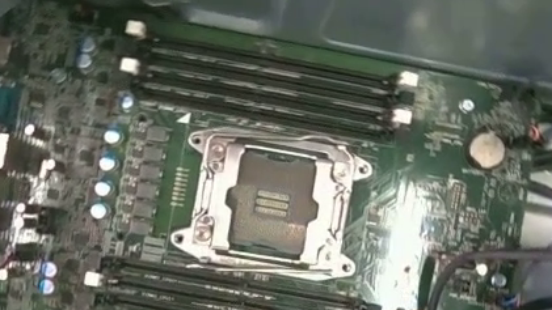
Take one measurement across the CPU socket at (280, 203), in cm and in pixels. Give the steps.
True size ≈ 8.4 cm
Edge pixels: (197, 190), (347, 215)
Apparent size = √((347 − 197)² + (215 − 190)²) = 152 px
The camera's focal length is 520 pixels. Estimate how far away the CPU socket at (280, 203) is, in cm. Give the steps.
Depth = focal length × true size / apparent size = 520 × 8.4 / 152 = 28.7 cm
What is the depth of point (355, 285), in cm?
29.0
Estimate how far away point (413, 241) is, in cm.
29.2
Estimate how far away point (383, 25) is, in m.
0.253
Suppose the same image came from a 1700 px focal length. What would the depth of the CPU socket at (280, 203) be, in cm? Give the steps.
Depth = focal length × true size / apparent size = 1700 × 8.4 / 152 = 93.9 cm
